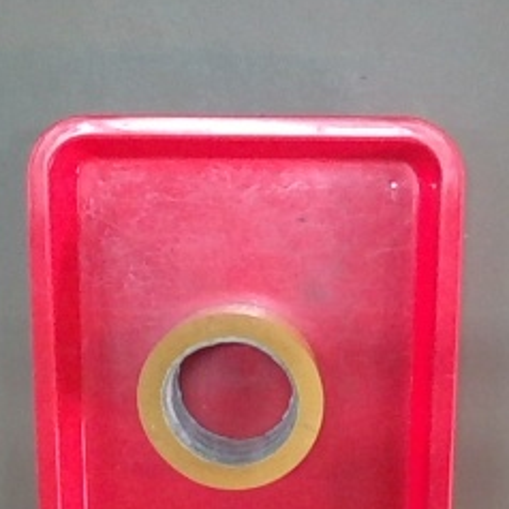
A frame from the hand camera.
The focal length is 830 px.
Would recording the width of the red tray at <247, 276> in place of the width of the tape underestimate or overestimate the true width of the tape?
overestimate

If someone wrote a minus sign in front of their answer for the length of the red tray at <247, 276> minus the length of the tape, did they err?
yes

